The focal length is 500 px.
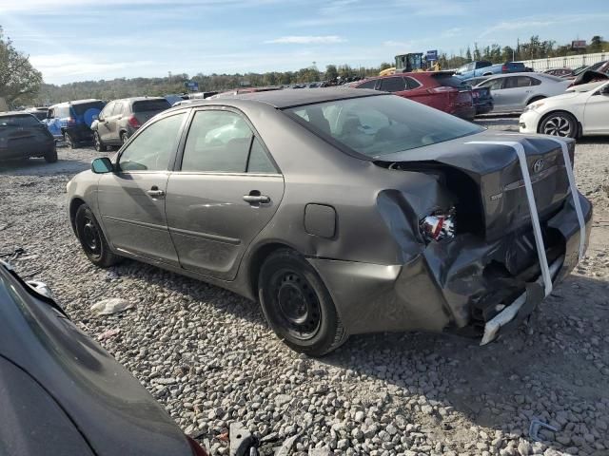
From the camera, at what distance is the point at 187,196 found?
143 inches

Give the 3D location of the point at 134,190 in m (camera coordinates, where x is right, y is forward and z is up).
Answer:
(-1.44, 4.21, 0.32)

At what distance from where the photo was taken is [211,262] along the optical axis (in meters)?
3.61

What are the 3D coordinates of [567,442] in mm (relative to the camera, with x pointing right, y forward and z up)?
(1240, 2346, -1011)

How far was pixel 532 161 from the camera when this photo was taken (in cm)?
283

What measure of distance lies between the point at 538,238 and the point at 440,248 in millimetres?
712

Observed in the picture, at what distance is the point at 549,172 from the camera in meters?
3.00

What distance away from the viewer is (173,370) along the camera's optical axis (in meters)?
3.29

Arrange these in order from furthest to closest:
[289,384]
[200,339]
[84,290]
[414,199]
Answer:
[84,290]
[200,339]
[289,384]
[414,199]

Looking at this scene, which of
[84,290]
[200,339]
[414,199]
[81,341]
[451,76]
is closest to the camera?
[81,341]

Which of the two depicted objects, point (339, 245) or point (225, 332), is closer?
point (339, 245)

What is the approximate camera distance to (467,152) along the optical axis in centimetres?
271

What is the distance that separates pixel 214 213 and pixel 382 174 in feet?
4.27

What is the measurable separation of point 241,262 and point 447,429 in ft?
5.32

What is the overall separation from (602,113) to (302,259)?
8.80 metres

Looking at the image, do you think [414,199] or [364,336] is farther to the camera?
[364,336]

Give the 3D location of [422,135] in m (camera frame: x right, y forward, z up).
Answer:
(0.80, 3.37, 0.63)

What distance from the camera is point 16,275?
203 cm

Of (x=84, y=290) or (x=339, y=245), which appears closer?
(x=339, y=245)

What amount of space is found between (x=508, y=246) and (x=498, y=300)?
1.22 ft

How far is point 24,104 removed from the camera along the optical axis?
53.4 m

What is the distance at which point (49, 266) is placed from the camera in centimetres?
556

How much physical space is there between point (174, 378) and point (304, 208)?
1410mm
